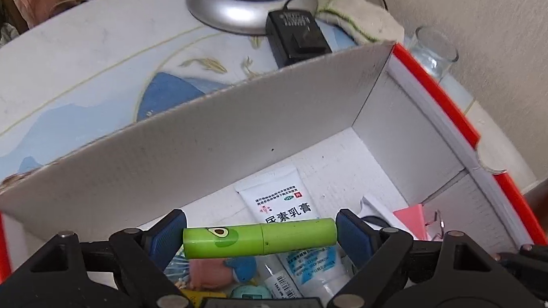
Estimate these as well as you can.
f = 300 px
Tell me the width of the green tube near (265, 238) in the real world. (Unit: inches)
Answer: 0.6 in
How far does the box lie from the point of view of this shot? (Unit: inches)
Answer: 10.7 in
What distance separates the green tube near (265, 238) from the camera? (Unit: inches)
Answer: 5.4 in
